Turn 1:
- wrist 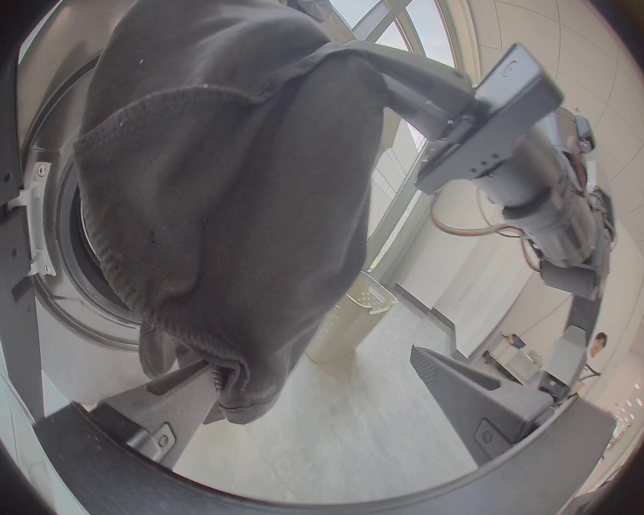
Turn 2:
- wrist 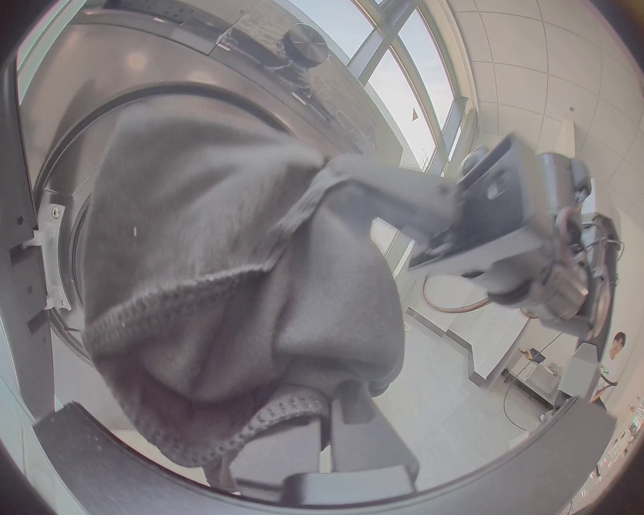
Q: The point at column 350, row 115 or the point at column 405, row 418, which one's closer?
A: That's the point at column 350, row 115.
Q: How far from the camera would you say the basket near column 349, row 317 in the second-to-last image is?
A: I'd estimate 60.3 cm.
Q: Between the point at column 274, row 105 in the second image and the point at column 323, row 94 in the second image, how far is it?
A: It's about 6.8 cm.
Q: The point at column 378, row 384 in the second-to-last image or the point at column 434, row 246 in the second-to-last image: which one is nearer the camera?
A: Should be the point at column 378, row 384 in the second-to-last image.
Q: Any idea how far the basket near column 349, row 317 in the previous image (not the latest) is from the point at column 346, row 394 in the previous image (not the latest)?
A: Close to 35.2 cm.
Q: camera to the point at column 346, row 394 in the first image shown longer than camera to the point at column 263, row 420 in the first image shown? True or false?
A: True.
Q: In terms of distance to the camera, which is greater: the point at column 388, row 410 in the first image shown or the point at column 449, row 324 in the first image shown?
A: The point at column 449, row 324 in the first image shown sits farther back.
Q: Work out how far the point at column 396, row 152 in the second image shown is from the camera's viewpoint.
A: Roughly 33.6 cm.
